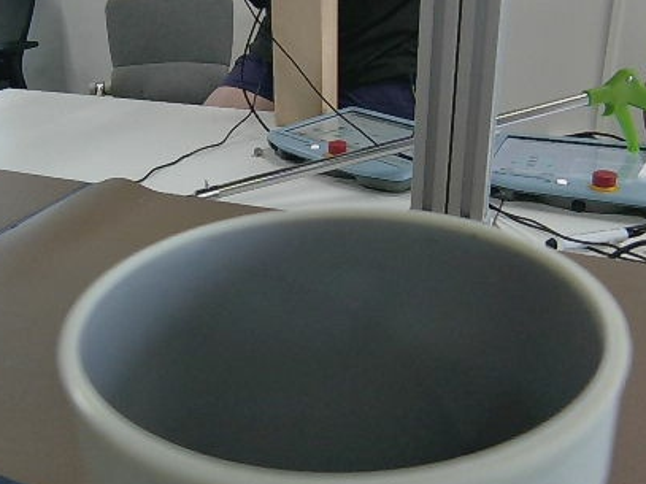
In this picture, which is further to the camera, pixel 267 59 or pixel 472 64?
pixel 267 59

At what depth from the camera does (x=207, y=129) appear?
1.336 m

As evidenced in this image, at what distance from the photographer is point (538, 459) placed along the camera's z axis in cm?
10.6

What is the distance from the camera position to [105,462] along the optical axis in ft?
0.363

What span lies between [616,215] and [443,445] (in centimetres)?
85.8

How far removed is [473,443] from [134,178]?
1003 millimetres

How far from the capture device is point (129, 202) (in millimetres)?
752

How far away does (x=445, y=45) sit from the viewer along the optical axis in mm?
570

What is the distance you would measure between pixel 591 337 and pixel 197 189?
0.943 metres

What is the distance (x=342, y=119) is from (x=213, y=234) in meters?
1.133

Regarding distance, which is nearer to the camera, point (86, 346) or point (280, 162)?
point (86, 346)

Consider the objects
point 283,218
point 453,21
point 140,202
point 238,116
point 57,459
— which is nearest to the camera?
point 283,218

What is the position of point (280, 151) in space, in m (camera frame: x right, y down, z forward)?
(-0.069, -0.146, 1.178)

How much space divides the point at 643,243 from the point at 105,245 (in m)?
0.576

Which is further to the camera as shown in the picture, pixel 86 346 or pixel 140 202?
pixel 140 202

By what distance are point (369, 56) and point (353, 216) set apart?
144.2 centimetres

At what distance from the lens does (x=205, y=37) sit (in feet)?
7.854

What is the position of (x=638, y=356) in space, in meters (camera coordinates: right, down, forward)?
(0.206, 0.075, 0.504)

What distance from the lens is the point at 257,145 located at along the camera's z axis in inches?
48.88

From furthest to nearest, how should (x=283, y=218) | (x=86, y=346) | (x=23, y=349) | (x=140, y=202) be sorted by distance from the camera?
(x=140, y=202) > (x=23, y=349) > (x=283, y=218) > (x=86, y=346)

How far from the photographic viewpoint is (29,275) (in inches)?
23.78

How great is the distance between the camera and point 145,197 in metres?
0.760

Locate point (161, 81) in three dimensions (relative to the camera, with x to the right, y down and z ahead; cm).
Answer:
(-53.9, -53.5, 239.2)
